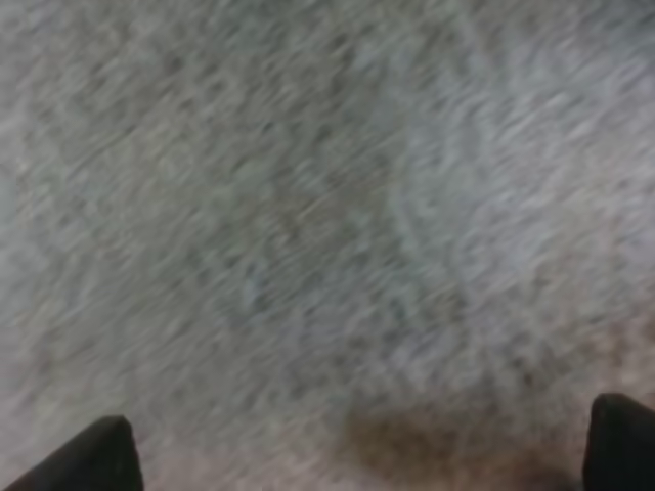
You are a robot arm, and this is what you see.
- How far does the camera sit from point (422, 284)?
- 123 millimeters
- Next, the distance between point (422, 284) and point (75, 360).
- 83 millimeters
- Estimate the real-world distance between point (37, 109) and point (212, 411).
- 74 millimeters
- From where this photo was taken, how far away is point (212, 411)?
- 142 millimeters
